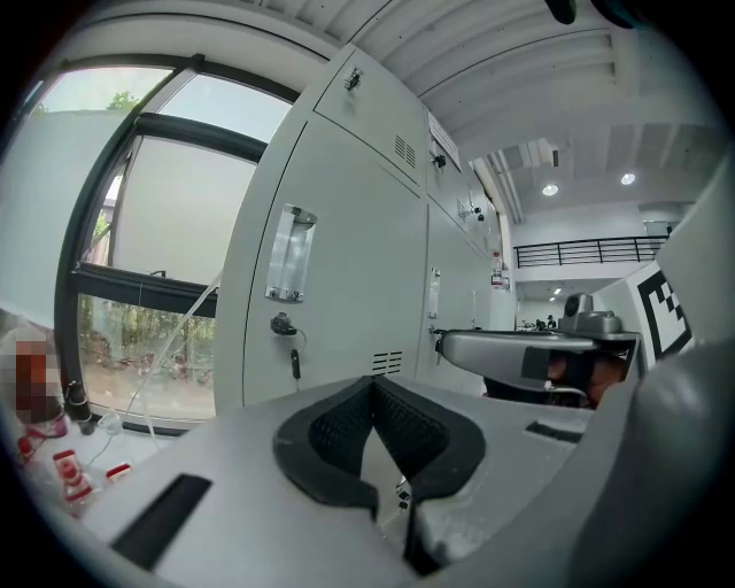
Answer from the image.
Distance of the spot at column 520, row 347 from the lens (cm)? 7.7
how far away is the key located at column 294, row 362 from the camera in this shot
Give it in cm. 16.8
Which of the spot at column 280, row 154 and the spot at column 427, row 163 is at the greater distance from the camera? spot at column 427, row 163
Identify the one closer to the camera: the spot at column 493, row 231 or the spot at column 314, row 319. spot at column 314, row 319
